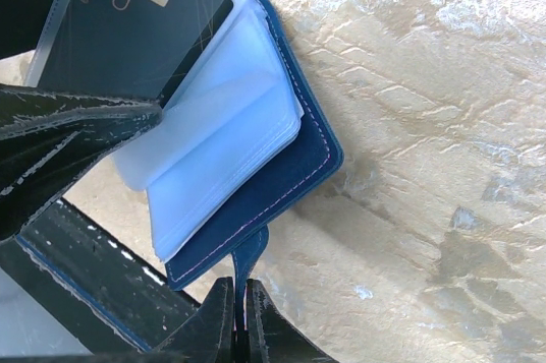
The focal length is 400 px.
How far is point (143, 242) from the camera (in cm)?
25.0
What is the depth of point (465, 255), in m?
0.15
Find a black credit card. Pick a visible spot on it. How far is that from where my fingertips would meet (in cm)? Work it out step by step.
Where the fingertips would meet: at (241, 288), depth ≈ 14.9 cm
Black credit card: at (125, 43), depth ≈ 16.2 cm
Forward = object depth - fingertip depth = 16.2 - 14.9 = 1.3 cm
Right of the fingertips ≈ -4.7 cm
Down from the fingertips ≈ -9.8 cm
Straight-line distance = √(forward² + right² + down²) = √(1.3² + (-4.7)² + (-9.8)²) = 10.9 cm
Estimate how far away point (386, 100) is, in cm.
14.9
